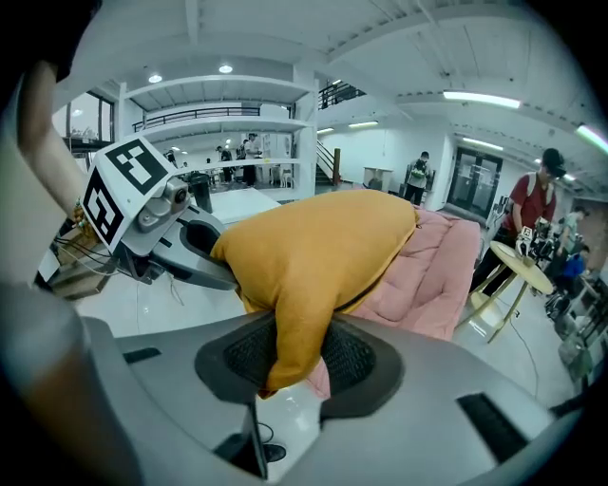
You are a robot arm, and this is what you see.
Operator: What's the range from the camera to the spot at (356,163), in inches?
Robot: 187.9 inches
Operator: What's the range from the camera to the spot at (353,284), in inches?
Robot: 4.0 inches
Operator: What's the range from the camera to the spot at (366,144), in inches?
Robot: 167.5 inches
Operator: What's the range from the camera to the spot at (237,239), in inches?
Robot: 4.7 inches
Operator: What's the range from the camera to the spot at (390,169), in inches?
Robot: 153.3 inches
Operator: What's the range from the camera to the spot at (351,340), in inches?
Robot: 2.8 inches
